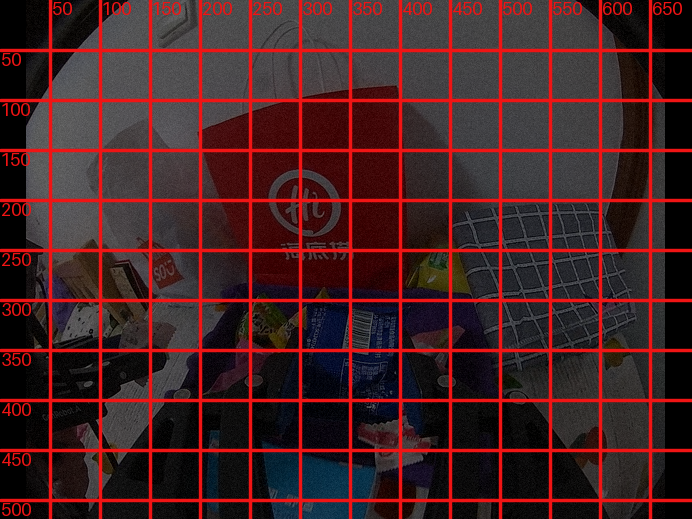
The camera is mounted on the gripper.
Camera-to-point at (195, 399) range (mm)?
64 mm
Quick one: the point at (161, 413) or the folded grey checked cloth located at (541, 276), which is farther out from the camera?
the folded grey checked cloth located at (541, 276)
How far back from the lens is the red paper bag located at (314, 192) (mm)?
251 mm
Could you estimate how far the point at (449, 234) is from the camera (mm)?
373 mm
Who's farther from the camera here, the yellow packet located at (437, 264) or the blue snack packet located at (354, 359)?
the yellow packet
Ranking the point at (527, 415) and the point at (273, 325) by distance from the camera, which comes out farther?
the point at (273, 325)
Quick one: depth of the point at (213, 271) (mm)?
334 mm
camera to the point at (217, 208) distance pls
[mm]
339 mm
